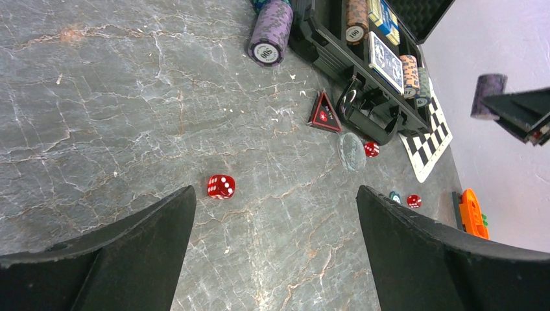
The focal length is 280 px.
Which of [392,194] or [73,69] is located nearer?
[73,69]

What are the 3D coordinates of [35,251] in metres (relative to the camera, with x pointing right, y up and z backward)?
(-0.138, -0.054, -0.158)

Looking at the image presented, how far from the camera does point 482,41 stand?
0.728 m

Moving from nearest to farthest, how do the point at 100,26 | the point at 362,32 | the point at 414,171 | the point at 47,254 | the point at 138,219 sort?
the point at 47,254
the point at 138,219
the point at 100,26
the point at 362,32
the point at 414,171

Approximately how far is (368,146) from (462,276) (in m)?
0.382

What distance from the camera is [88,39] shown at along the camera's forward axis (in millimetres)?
205

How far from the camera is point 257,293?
248 millimetres

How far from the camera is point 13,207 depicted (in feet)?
0.514

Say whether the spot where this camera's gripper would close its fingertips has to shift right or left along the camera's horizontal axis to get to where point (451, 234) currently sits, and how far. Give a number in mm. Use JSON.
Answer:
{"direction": "right", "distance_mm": 53}

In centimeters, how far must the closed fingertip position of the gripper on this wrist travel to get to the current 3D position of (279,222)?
14.3

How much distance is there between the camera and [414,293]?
0.086 meters

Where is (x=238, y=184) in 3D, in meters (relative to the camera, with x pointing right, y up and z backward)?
(-0.038, -0.027, -0.263)

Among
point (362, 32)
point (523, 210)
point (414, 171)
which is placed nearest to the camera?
point (362, 32)

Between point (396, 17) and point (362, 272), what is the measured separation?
0.461 meters

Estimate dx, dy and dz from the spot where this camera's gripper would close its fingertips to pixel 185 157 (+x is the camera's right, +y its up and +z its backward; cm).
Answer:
(-7.7, 1.8, -8.4)

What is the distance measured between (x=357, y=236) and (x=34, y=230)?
1.069 ft

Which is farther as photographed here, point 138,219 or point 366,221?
point 366,221

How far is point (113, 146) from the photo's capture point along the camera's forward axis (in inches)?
7.83

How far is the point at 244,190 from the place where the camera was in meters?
0.266

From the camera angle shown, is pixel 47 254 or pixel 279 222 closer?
pixel 47 254

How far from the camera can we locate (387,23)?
0.472 metres

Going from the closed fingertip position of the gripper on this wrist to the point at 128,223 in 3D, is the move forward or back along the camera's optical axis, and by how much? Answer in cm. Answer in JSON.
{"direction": "back", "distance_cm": 5.5}

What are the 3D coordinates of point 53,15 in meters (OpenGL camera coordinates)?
(-0.157, 0.098, -0.193)

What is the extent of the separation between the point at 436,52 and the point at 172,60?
81.8 cm

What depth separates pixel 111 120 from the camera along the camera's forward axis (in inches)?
7.94

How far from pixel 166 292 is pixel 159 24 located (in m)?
0.229

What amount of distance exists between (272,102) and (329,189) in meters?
0.131
